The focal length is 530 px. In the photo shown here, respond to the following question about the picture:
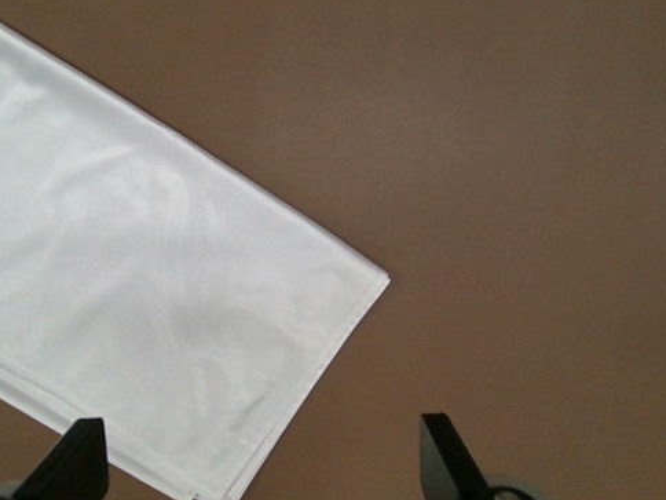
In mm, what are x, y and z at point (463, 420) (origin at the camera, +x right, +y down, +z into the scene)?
(146, 192, 619)

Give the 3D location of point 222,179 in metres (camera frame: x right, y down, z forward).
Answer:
(-0.118, -0.075, 0.559)

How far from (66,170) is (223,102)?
18.4cm

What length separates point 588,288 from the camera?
60.7cm

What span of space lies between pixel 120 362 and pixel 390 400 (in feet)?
0.996

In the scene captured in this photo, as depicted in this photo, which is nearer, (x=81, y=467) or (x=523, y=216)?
(x=81, y=467)

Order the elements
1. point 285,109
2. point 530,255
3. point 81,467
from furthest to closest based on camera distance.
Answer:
point 530,255 > point 285,109 > point 81,467

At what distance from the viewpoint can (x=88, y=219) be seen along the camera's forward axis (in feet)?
1.838

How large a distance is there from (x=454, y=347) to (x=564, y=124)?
27.0 centimetres

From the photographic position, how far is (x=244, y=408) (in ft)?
1.958

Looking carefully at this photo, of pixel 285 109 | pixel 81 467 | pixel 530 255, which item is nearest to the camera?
pixel 81 467

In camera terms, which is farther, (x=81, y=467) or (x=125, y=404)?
(x=125, y=404)

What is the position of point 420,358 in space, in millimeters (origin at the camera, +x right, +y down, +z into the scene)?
(96, 121, 605)

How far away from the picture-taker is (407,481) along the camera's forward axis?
0.625 metres

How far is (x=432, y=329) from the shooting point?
1.974ft

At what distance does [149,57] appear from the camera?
0.542 metres

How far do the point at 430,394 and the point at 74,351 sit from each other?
1.309 ft

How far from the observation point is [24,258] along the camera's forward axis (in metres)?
0.562

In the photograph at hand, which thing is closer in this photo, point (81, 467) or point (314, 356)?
point (81, 467)

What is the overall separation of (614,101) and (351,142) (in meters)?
0.287

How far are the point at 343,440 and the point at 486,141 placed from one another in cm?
36.7

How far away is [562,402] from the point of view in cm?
62.3

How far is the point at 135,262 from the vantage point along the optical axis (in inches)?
22.39
